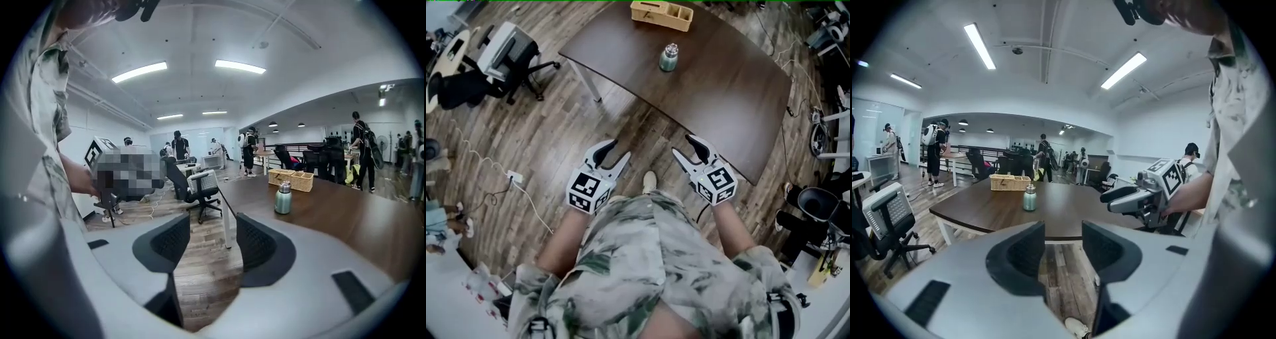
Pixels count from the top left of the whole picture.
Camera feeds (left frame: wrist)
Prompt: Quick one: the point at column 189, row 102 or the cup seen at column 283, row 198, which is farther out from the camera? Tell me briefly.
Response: Farther: the point at column 189, row 102

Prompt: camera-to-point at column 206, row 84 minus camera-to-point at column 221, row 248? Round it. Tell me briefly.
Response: Something like 2.7 meters.

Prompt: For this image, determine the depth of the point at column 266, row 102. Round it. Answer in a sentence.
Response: It's roughly 3.6 meters from the lens.

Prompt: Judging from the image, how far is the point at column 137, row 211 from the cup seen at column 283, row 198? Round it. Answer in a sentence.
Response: I get 2.7 meters.

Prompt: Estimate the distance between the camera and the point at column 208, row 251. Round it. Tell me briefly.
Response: Around 1.0 meters.

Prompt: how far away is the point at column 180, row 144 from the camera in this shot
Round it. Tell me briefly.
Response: Around 2.7 meters.

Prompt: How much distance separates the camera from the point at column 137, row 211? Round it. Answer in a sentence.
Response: Its depth is about 1.9 meters.

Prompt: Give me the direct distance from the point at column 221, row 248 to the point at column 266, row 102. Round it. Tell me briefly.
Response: approx 5.1 meters

